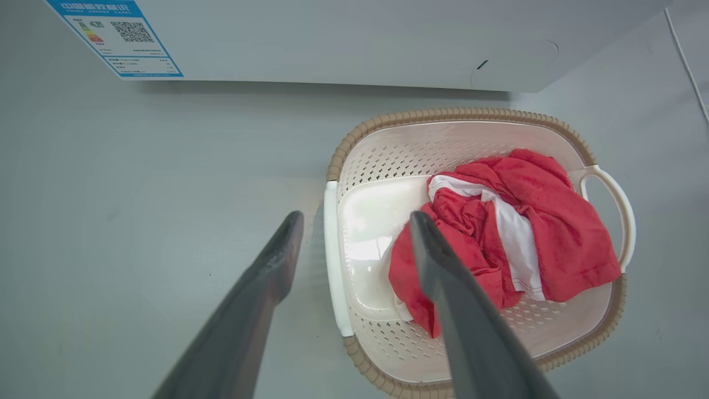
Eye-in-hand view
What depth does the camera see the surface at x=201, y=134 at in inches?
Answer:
~13.0 inches
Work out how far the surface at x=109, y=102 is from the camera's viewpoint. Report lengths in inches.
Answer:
~12.5 inches
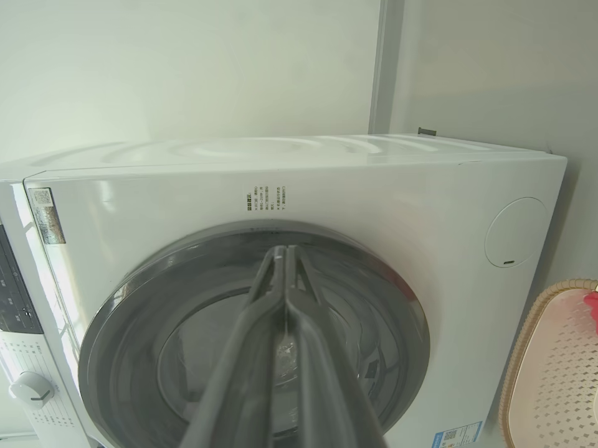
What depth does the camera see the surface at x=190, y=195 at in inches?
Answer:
~14.8 inches
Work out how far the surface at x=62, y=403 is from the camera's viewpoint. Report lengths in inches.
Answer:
~18.4 inches
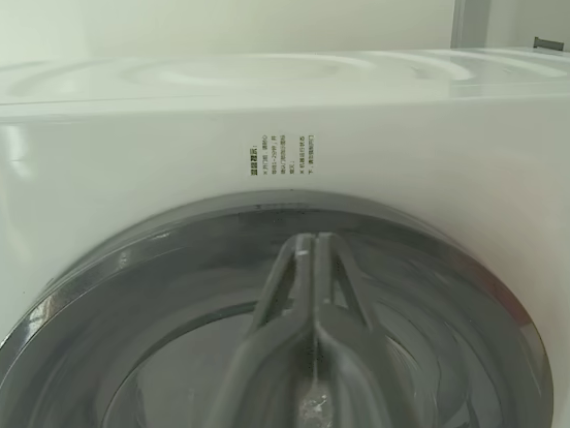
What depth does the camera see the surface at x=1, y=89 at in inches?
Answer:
~19.6 inches
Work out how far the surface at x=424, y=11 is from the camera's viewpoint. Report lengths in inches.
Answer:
~37.9 inches
